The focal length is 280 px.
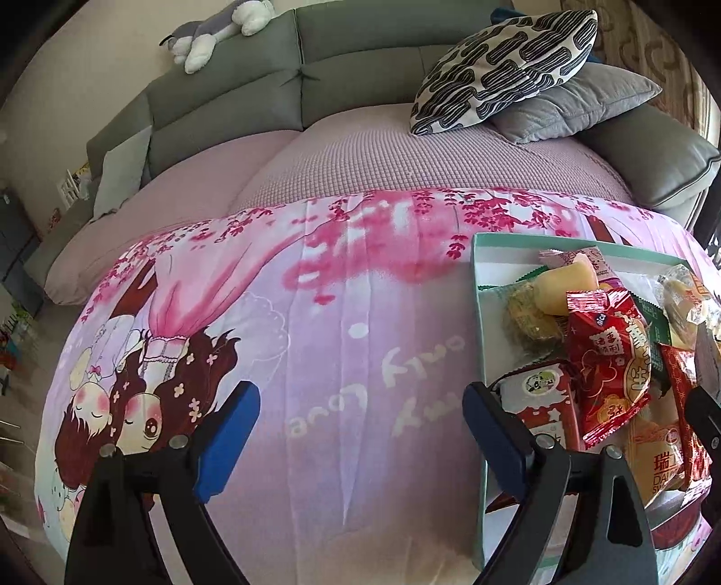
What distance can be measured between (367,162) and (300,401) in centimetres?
35.0

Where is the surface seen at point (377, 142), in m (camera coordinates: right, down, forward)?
(0.031, -0.281, 0.402)

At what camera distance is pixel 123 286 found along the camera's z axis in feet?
1.01

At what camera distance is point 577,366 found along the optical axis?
11.5cm

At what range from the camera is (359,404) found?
0.554 feet

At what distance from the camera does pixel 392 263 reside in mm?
240

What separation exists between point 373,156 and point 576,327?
0.38m

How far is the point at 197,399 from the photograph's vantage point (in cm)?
19.0

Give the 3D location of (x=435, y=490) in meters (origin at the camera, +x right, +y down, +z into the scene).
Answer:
(0.043, 0.102, 0.128)

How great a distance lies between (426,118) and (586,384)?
0.46m

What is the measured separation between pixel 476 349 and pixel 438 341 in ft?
0.09

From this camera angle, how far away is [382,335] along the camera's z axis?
197 millimetres

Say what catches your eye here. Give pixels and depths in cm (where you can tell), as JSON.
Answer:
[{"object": "black-and-white patterned cushion", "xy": [504, 67]}, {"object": "cartoon-print pink bedsheet", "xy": [315, 338], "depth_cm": 20.6}, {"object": "grey sectional sofa", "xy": [253, 90], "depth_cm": 68.7}, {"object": "lilac waffle-weave throw", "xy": [360, 157], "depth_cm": 38.6}]

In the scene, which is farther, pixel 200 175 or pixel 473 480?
pixel 200 175

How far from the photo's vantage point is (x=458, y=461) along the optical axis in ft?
0.44

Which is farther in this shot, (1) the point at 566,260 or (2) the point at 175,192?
(2) the point at 175,192

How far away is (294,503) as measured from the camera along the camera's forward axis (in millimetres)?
134

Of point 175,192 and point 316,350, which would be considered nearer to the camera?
point 316,350
